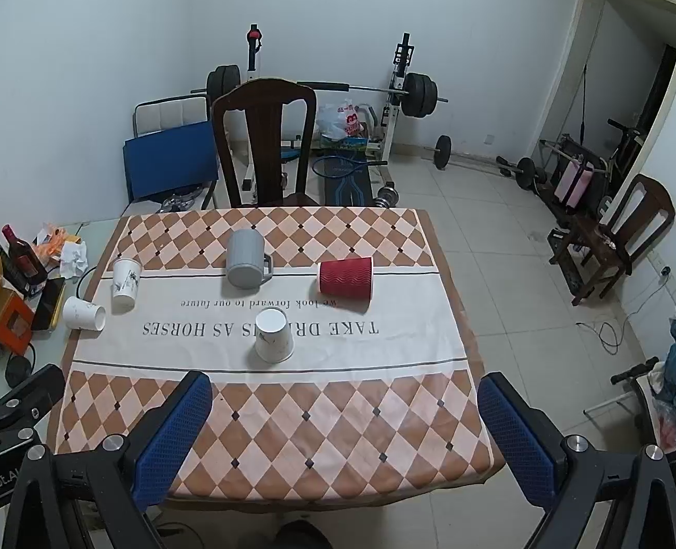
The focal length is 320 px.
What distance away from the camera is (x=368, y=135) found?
7.163 ft

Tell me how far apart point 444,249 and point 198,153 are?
1.468m

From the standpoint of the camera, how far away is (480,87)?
2.163 meters

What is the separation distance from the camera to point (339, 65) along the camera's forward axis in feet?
6.598

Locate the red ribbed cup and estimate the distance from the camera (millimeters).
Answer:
(344, 278), 619 millimeters

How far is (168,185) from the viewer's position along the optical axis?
1328 mm

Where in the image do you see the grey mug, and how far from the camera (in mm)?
(246, 258), 619 mm

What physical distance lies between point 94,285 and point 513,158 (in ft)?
11.082

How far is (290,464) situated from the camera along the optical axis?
438 millimetres

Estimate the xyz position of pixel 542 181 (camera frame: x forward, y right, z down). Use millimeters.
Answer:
(2575, 1996, -931)

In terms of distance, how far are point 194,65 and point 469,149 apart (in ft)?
8.069

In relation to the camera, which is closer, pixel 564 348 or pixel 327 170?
pixel 564 348

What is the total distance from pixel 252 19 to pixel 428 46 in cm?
131.2

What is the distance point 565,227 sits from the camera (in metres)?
2.228

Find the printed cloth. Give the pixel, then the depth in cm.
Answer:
(398, 339), 61.0 cm

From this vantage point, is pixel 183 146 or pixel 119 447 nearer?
pixel 119 447

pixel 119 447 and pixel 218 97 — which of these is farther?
pixel 218 97

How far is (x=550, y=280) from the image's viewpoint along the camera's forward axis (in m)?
1.801

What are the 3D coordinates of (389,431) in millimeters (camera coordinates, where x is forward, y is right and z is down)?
(489, 85, 264)

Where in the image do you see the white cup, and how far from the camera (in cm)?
(273, 335), 50.5 cm

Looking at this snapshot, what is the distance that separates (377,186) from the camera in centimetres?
218.4
